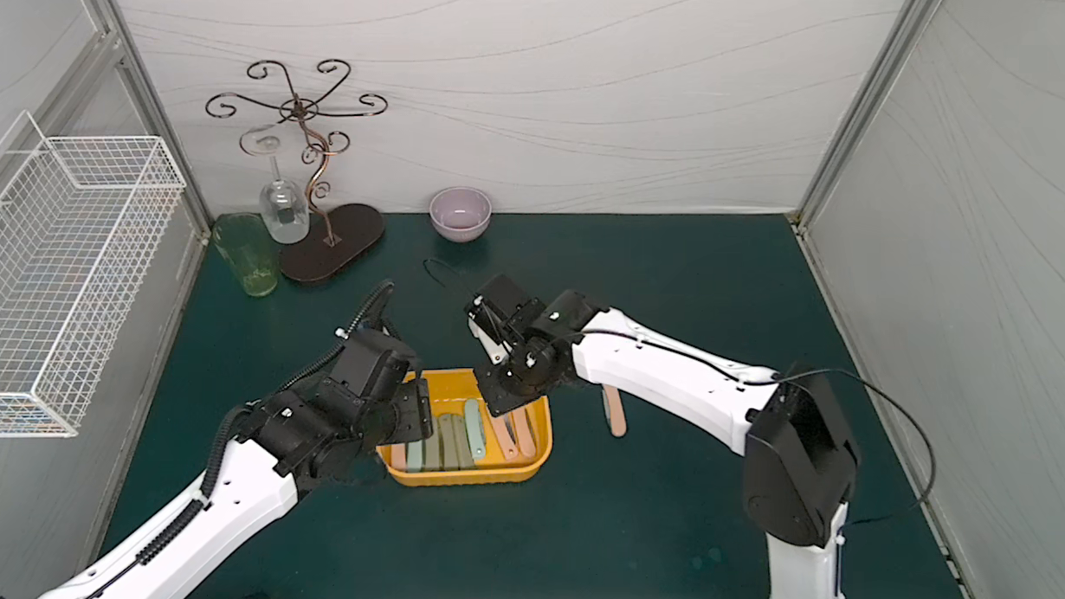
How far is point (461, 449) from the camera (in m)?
0.92
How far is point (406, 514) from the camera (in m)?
0.89
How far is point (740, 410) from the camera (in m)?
0.51
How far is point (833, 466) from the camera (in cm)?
52.0
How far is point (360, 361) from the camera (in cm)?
58.5
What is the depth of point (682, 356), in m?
0.56
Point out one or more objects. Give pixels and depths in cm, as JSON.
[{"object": "clear wine glass", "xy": [292, 223], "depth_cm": 94.3}, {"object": "lilac ceramic bowl", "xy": [458, 215], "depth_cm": 120.8}, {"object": "bronze scroll cup stand", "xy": [335, 244], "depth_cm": 117.9}]
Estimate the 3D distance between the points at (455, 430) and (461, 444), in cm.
2.5
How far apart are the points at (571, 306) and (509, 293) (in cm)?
8.0
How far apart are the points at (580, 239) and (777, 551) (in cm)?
74.0
